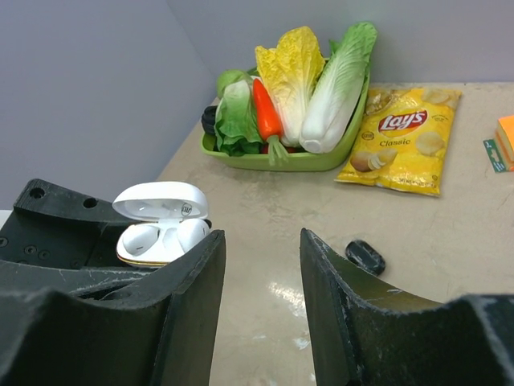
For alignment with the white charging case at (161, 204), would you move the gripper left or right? Left
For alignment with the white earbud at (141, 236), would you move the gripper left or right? Left
